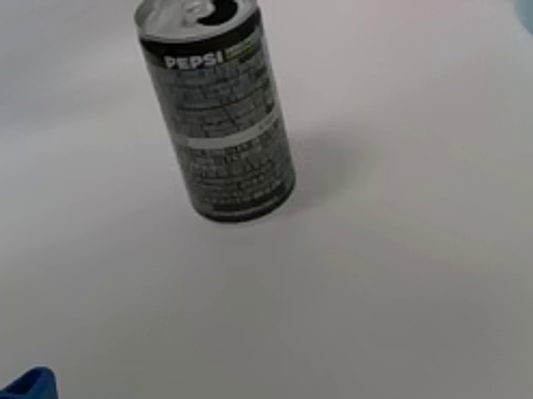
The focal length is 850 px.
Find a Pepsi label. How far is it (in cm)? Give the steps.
Location: (216, 100)
Edge pixels: (163, 114), (274, 86)
Size in pixels = sqrt((274 - 163)^2 + (114 - 86)^2) = 114 px
Real size: about 4.9 cm
Distance from the camera = focal length * real size / size in pixels = 850 * 4.9 / 114 = 36.5 cm
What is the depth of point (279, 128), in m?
0.386
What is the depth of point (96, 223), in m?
0.409
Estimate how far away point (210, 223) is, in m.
0.400
